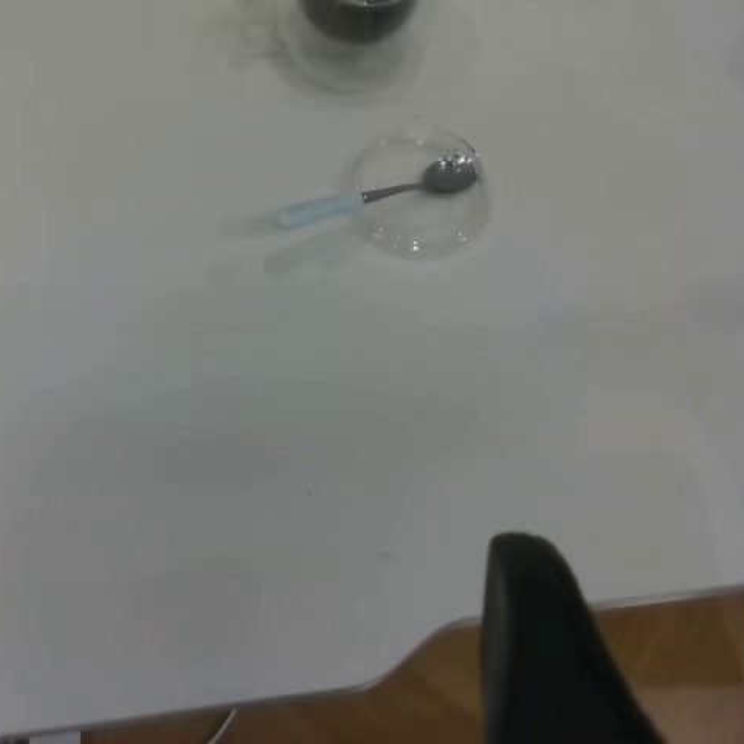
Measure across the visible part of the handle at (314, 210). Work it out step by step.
Real size ≈ 5.3 cm
Opposite edges: (276, 221), (362, 198)
Apparent size = √((362 - 276)² + (221 - 198)²) = 89 px
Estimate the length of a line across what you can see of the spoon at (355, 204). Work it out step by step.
Real size ≈ 12.3 cm
Opposite edges: (285, 227), (474, 167)
Apparent size = √((474 - 285)² + (227 - 167)²) = 198 px
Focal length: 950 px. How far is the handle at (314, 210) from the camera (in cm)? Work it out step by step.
Distance = focal length × real size / apparent size = 950 × 5.3 / 89 = 56.6 cm
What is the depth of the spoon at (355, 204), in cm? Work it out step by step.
Distance = focal length × real size / apparent size = 950 × 12.3 / 198 = 59.0 cm
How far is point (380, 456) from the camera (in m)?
0.495
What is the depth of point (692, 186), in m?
0.585
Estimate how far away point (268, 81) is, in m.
0.604
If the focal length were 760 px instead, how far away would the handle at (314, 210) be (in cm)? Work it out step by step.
Distance = focal length × real size / apparent size = 760 × 5.3 / 89 = 45.3 cm
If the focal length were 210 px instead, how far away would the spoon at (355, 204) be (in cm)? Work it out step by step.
Distance = focal length × real size / apparent size = 210 × 12.3 / 198 = 13.0 cm
